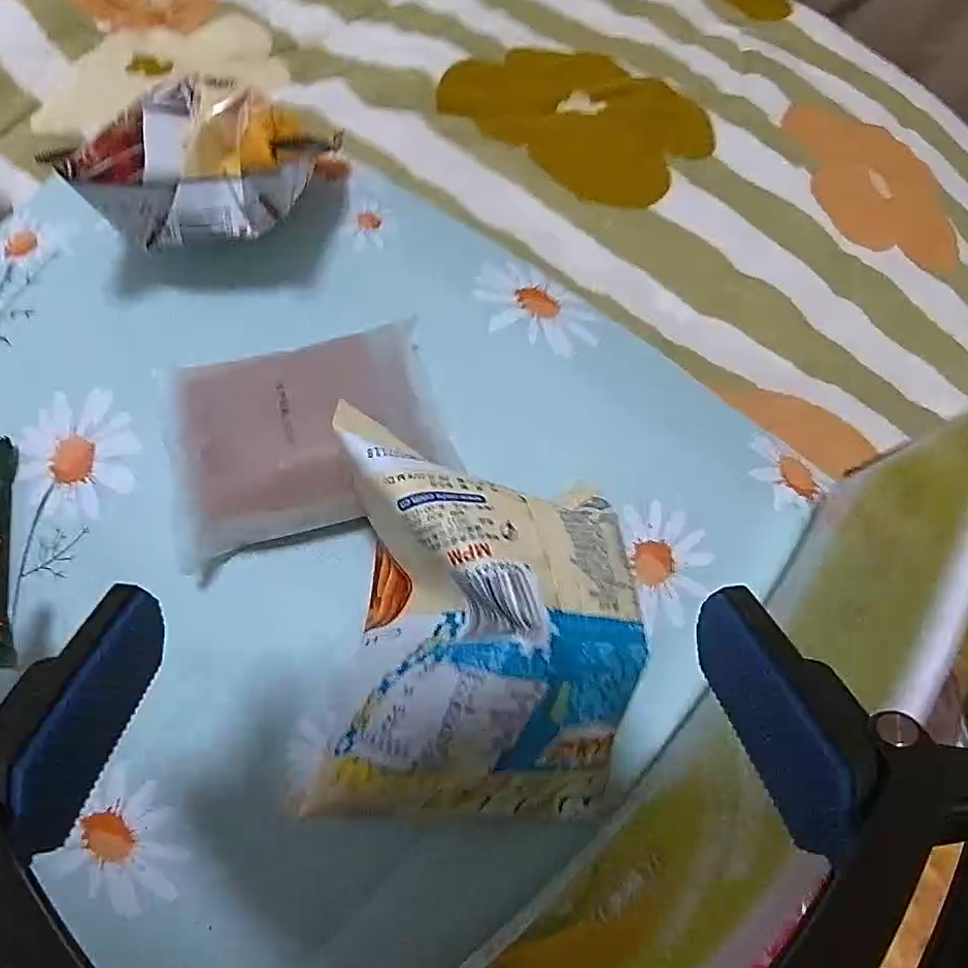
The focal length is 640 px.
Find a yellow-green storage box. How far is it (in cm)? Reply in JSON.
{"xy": [942, 534], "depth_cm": 12.4}
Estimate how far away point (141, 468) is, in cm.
23.6
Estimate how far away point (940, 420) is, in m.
0.48
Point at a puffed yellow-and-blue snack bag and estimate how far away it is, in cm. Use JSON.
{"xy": [489, 689], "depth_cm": 14.6}
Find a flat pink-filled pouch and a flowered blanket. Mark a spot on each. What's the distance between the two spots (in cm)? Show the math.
Flat pink-filled pouch: pixel (282, 446), depth ≈ 20.8 cm
Flowered blanket: pixel (581, 49), depth ≈ 65.0 cm
Difference in the image plane ≈ 49.9 cm
Depth difference = 65.0 - 20.8 = 44.2 cm
Distance = √(difference in the image plane² + depth difference²) = √(49.9² + 44.2²) = 66.7 cm
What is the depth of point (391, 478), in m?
0.17
